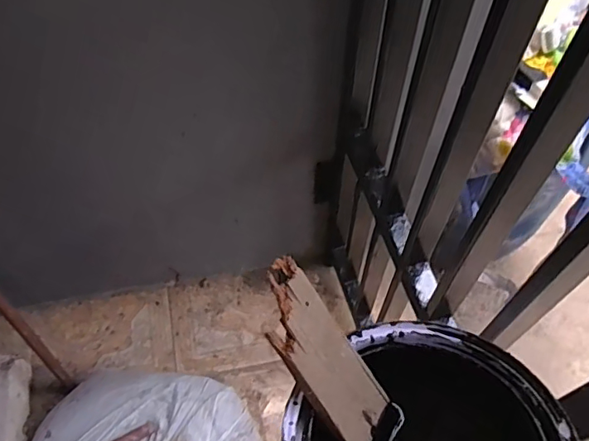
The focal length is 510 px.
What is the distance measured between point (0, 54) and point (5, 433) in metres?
0.687

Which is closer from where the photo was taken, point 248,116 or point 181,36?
point 181,36

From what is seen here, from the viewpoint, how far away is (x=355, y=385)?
8.00 inches

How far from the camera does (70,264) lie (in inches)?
41.35

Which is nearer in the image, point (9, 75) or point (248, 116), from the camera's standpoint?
point (9, 75)

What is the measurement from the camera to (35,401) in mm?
1068

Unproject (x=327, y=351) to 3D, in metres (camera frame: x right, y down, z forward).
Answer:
(0.013, 0.051, 0.196)

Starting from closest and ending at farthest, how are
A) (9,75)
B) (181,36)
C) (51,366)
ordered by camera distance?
1. (9,75)
2. (181,36)
3. (51,366)

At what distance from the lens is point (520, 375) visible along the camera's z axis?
0.202 meters

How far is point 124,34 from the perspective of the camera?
80.2 cm

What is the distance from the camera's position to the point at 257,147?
1081mm

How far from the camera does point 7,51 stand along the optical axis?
2.108 ft

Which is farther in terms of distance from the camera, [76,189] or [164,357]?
[164,357]

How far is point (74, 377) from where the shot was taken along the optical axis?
1.080 metres

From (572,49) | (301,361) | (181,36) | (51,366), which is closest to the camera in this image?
(301,361)

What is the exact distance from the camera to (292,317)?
0.187 metres

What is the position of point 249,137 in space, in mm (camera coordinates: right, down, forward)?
(-95, -173, 1097)

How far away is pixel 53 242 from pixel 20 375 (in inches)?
11.67

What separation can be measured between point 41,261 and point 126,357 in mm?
272

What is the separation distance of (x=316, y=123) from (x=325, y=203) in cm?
20.2

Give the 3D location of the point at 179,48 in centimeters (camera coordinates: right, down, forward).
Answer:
(-19.8, -29.3, 89.5)

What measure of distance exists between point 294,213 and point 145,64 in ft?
1.336

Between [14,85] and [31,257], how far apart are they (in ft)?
1.351
